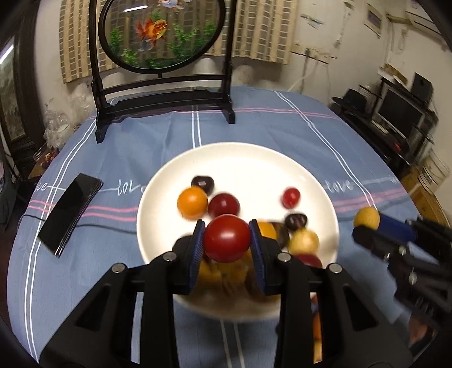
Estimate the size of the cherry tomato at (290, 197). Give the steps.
True size: about 2.7 cm
Endpoints: (282, 192), (298, 203)
Size in pixels = sqrt((298 - 282)^2 + (203 - 192)^2) = 19 px
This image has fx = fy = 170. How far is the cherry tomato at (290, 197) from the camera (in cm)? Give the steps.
Distance = focal length * true size / size in pixels = 170 * 2.7 / 19 = 24.2 cm
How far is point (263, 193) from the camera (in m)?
0.256
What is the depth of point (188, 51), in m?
0.324
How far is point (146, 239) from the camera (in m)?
0.168
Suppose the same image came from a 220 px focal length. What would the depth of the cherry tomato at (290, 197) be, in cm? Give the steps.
Distance = focal length * true size / size in pixels = 220 * 2.7 / 19 = 31.3 cm
